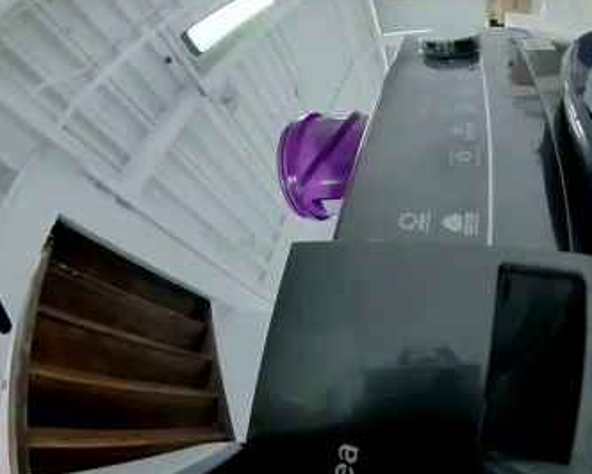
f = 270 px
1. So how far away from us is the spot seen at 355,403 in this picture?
0.3 ft
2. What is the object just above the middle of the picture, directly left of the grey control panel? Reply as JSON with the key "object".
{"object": "purple bucket"}
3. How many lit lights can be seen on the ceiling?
One
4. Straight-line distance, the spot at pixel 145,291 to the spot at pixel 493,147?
6.5 ft
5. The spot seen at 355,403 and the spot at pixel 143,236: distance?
5.7 ft
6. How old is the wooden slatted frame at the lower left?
Can't tell from the photo
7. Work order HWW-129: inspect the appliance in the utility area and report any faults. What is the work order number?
The work order number is HWW-129.
